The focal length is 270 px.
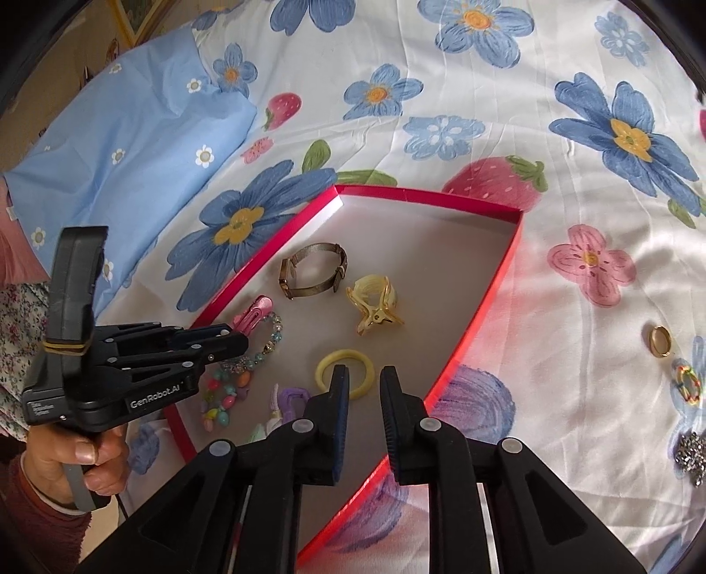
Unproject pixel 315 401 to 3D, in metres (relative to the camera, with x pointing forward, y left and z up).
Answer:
(0.094, 0.016, -0.037)

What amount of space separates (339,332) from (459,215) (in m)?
0.141

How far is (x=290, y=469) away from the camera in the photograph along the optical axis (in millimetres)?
59

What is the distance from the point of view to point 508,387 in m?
0.129

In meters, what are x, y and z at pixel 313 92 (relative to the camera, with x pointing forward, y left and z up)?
(0.422, 0.089, 0.419)

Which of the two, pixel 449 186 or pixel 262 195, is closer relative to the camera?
pixel 449 186

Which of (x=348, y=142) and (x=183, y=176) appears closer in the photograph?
(x=348, y=142)

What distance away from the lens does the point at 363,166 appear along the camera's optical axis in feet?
1.076

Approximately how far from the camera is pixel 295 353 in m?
0.195

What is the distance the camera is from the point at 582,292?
143 mm

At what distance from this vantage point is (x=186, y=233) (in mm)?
389

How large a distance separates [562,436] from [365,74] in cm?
55.1

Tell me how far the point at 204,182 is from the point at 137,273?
241mm

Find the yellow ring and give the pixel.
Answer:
(369,373)

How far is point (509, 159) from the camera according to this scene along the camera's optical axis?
9.52 inches

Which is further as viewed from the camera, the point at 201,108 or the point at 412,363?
the point at 201,108

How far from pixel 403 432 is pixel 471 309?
0.113 metres

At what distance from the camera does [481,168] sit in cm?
25.6
